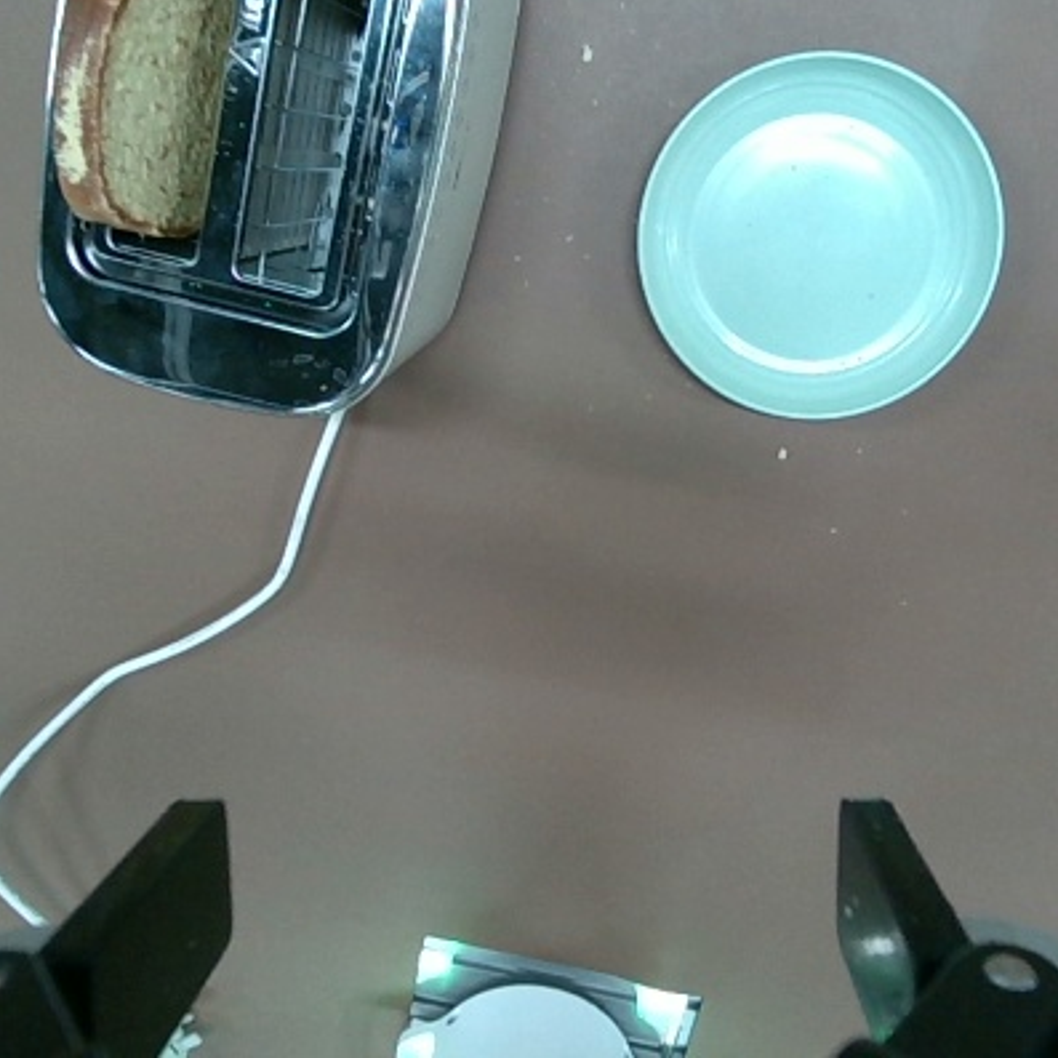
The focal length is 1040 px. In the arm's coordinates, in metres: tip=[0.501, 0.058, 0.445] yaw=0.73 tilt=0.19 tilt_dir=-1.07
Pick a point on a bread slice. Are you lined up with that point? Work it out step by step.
Bread slice: at (147, 19)
Going straight down, the gripper lands at: (617, 329)
Gap right in the picture: about -0.160 m
Gap up in the picture: about 0.151 m
Picture right, in the arm's axes = (cos(yaw), sin(yaw)) = (cos(0.73), sin(0.73)) = (0.745, 0.667)
Picture up, in the arm's axes = (-sin(yaw), cos(yaw)) = (-0.667, 0.745)
Move = gap right * picture right + gap up * picture up = -0.160 * (0.745, 0.667) + 0.151 * (-0.667, 0.745) = (-0.220, 0.006) m
New position = tip + move = (0.501, 0.058) + (-0.220, 0.006) = (0.281, 0.064) m
Length of the move = sqrt((-0.220)^2 + 0.006^2) = 0.220 m
Lined up (within 0.02 m)? 0.220 >= 0.02, so no
